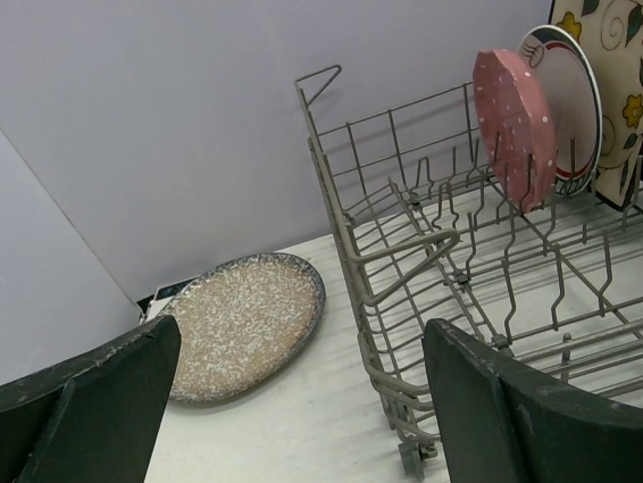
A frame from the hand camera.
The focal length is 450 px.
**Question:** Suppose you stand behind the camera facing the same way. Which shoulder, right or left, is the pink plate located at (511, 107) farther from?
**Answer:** Left.

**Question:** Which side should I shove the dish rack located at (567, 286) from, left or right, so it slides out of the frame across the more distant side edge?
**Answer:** Right.

